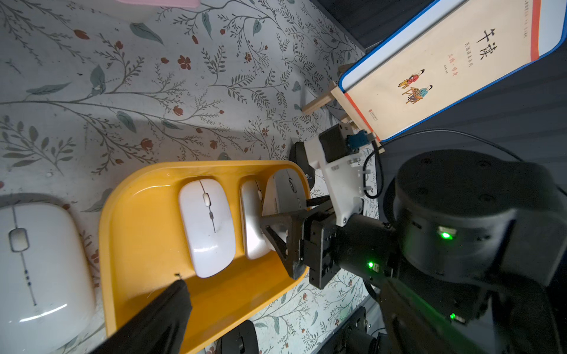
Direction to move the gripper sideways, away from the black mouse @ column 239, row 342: right.
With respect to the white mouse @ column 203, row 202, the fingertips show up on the right side of the frame.
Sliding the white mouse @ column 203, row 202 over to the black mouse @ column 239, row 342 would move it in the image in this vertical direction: down.
